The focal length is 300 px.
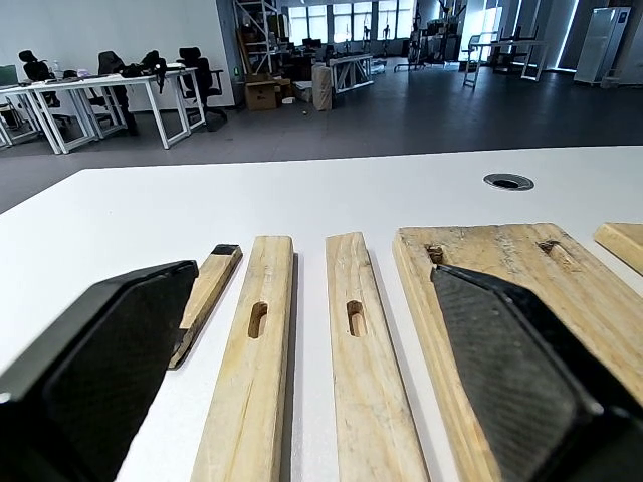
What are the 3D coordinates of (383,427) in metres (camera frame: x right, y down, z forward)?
(0.027, 0.077, 0.138)

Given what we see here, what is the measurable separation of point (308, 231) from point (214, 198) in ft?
0.545

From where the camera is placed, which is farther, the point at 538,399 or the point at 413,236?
the point at 413,236

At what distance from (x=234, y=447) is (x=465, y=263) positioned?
0.618 feet

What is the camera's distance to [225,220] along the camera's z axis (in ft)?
1.182

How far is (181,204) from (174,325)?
36.2cm

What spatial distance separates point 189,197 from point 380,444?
391 mm

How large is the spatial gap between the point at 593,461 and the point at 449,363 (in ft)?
0.401

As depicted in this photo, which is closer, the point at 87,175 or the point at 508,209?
the point at 508,209

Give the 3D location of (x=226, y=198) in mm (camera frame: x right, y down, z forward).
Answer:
(-131, -80, 412)

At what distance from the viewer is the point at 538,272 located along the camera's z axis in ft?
0.701

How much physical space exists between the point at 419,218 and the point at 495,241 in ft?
0.337

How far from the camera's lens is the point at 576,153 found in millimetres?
473

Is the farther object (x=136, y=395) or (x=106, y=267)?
(x=106, y=267)

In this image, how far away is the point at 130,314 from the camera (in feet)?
0.212

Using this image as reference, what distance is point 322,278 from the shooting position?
0.262m

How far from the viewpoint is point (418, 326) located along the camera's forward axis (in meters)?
0.200

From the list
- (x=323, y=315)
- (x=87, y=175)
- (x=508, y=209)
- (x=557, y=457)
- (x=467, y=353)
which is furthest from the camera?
(x=87, y=175)

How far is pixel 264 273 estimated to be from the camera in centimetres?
23.0

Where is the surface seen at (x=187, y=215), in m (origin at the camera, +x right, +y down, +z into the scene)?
(-0.168, -0.052, 0.376)

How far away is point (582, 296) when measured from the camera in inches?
7.56

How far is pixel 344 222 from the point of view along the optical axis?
0.340 metres

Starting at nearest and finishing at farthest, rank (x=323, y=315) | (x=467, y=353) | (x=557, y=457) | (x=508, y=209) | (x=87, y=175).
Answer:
(x=557, y=457) < (x=467, y=353) < (x=323, y=315) < (x=508, y=209) < (x=87, y=175)
